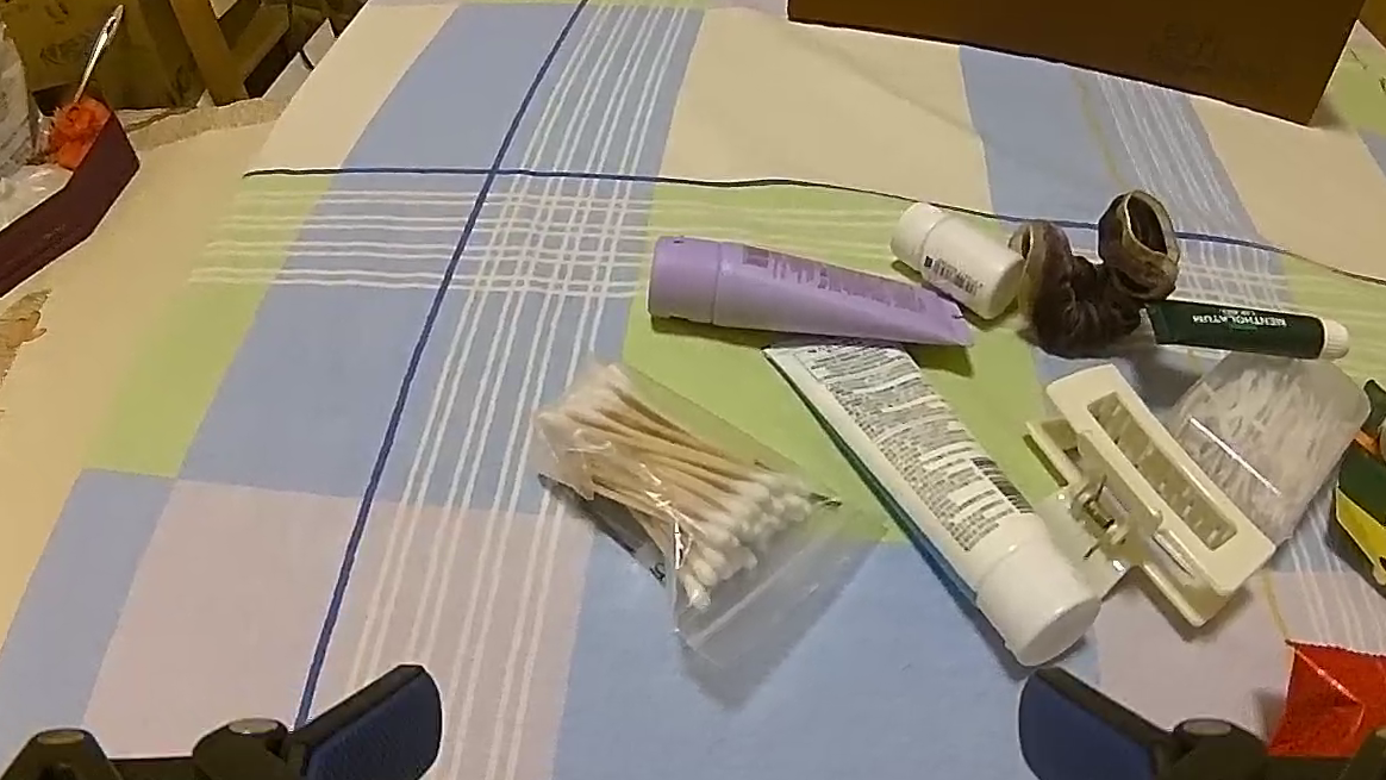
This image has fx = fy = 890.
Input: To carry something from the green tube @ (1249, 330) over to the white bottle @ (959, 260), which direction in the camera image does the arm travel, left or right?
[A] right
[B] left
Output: [B] left
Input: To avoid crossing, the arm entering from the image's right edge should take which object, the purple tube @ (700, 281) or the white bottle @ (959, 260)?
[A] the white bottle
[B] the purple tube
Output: [A] the white bottle
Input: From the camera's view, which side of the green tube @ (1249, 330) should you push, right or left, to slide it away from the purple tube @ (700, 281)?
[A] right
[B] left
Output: [B] left
